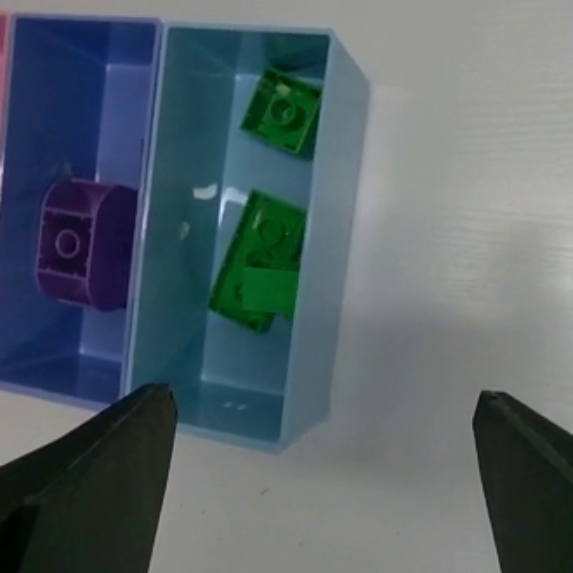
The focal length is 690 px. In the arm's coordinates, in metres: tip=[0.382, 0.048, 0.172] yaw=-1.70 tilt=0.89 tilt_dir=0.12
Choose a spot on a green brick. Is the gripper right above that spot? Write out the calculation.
Green brick: at (282, 115)
Where the gripper would land: (434, 350)
Offset right in the picture ≈ -0.070 m
Offset up in the picture ≈ 0.113 m
Picture right, in the arm's axes = (cos(yaw), sin(yaw)) = (cos(-1.70), sin(-1.70)) = (-0.129, -0.992)
Picture up, in the arm's axes = (-sin(yaw), cos(yaw)) = (0.992, -0.129)
Move = offset right × picture right + offset up × picture up = -0.070 × (-0.129, -0.992) + 0.113 × (0.992, -0.129) = (0.121, 0.055) m
Goal = tip + move = (0.382, 0.048) + (0.121, 0.055) = (0.503, 0.103) m
Distance to move = √(0.121² + 0.055²) = 0.133 m
Lined up (within 0.02 m)? 0.133 ≥ 0.02, so no
